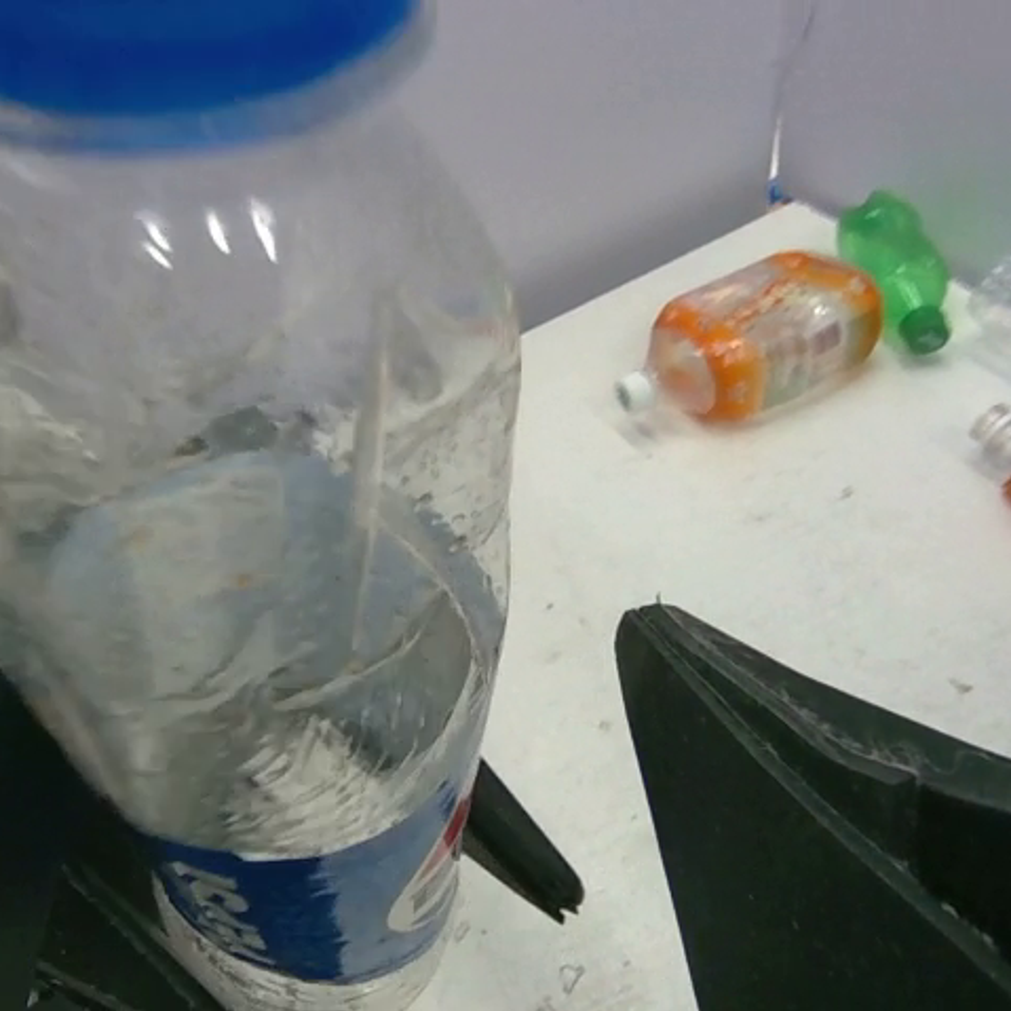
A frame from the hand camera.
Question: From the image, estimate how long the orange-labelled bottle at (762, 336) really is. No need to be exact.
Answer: 20cm

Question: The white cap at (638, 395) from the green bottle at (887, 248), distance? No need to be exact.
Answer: 24cm

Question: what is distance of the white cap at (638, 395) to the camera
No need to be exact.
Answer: 67cm

